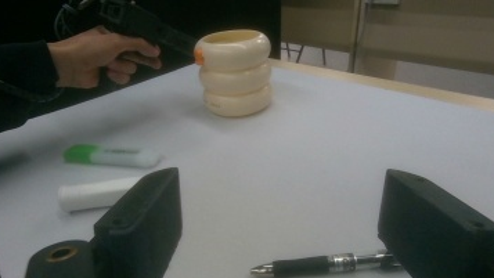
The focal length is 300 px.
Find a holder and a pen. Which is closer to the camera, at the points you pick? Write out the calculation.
Holder: pixel (237, 72), depth ≈ 38.6 cm
Pen: pixel (327, 264), depth ≈ 20.7 cm
Comparison: 20.7 < 38.6
Closer: pen
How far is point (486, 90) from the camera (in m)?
1.912
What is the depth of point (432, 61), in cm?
151.0
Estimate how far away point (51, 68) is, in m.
0.334
